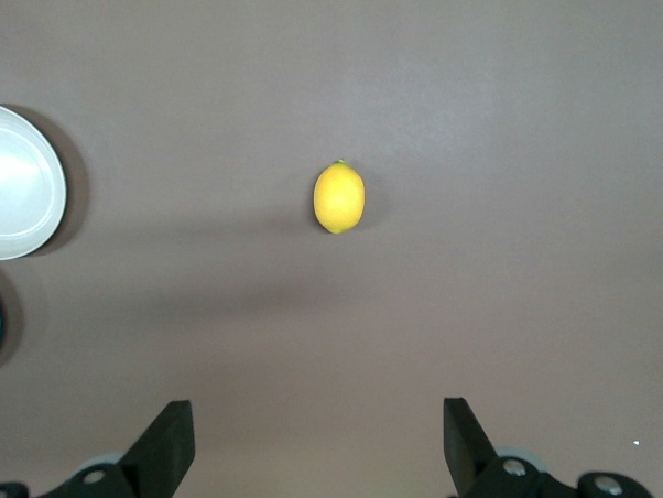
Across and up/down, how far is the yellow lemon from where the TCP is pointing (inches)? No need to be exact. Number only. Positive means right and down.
[0, -3]
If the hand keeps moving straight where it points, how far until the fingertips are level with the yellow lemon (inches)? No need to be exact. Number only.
14
